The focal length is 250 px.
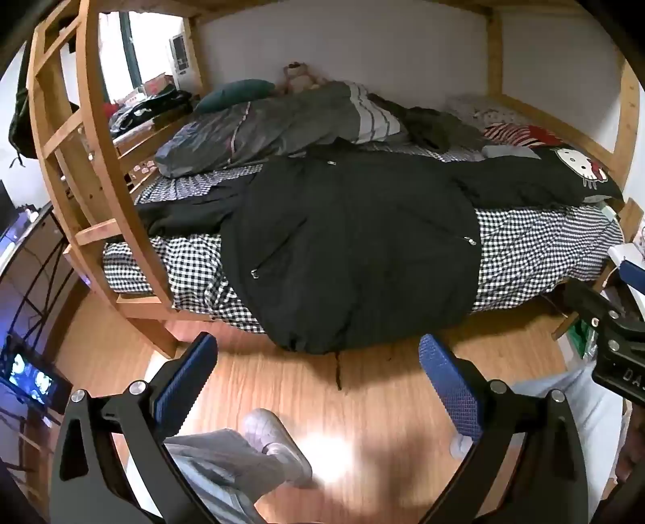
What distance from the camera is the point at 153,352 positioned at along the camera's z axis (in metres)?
0.878

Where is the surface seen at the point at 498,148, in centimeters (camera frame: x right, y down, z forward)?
(61.4, -40.8, 60.9)

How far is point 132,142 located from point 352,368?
147.2 cm

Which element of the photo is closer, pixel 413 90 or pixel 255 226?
pixel 255 226

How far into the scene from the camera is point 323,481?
0.532m

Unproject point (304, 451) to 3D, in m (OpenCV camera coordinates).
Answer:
(-0.044, 0.564, 0.607)

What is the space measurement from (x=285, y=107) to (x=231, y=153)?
0.376 m

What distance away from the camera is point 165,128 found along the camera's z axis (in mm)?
846

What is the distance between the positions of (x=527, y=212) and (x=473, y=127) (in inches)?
33.23

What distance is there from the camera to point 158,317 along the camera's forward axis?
60.0cm

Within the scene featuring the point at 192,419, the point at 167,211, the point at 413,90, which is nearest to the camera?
the point at 167,211

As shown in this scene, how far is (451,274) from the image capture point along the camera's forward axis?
0.445m

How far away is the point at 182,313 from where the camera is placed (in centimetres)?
57.1

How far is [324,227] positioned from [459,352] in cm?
69.5

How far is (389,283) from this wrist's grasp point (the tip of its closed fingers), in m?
0.340

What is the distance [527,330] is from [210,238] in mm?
1201

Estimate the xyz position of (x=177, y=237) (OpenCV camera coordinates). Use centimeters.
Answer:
(-35.2, -7.7, 54.4)

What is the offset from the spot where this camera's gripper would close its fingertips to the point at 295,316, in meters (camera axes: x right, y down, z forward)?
(-0.041, 0.050, 0.296)

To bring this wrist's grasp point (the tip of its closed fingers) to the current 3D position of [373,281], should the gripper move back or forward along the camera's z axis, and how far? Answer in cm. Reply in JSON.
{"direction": "forward", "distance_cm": 31.3}

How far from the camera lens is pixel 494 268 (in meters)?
0.467

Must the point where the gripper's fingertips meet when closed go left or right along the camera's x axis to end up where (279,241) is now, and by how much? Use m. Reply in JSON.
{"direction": "left", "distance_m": 0.079}

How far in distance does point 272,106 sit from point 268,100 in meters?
0.091

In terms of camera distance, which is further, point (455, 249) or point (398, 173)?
point (398, 173)

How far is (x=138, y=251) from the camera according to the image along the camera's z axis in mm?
436

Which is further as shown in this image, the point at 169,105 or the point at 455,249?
the point at 169,105

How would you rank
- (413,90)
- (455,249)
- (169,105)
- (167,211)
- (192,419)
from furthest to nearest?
(413,90) > (169,105) > (192,419) > (167,211) > (455,249)

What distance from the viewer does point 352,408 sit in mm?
695
